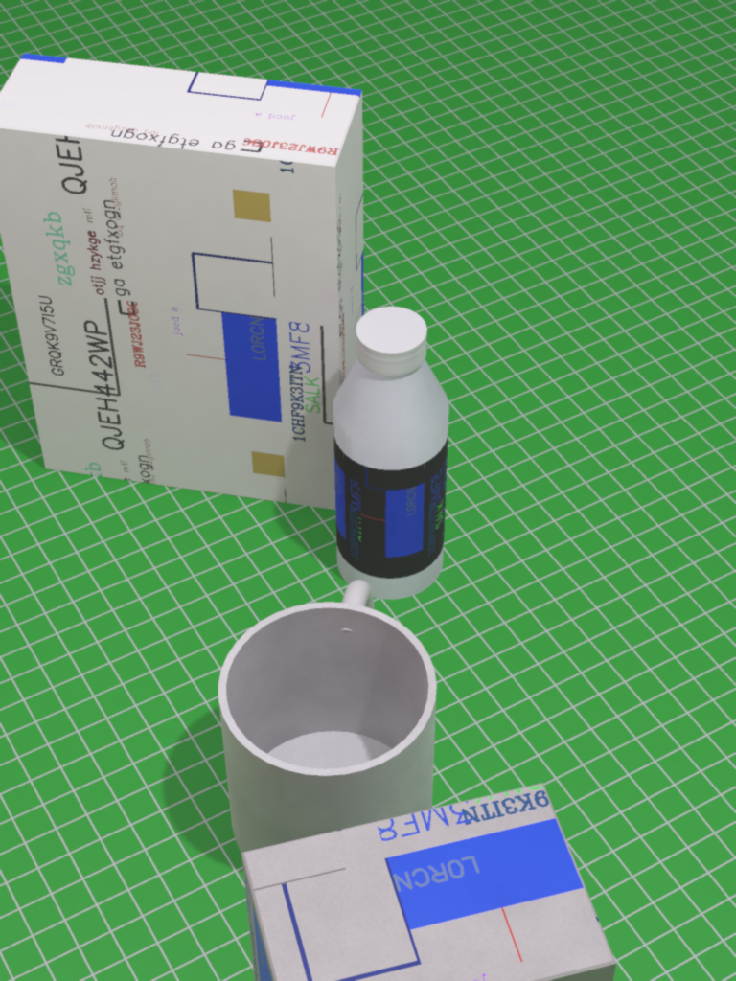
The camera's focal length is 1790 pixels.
Report the depth value at the spot at [144, 47]. Answer: ~46.4 in.
please estimate depth for the box at [184, 271] Answer: ~31.3 in.
Work out how far the mug at [326, 718] is from the camera's viewpoint. Answer: ~30.8 in.
What is the depth value of the bottle at [391, 459]? Answer: ~30.7 in.
is the spot at [556, 535] closer than 17 in to the camera Answer: No.
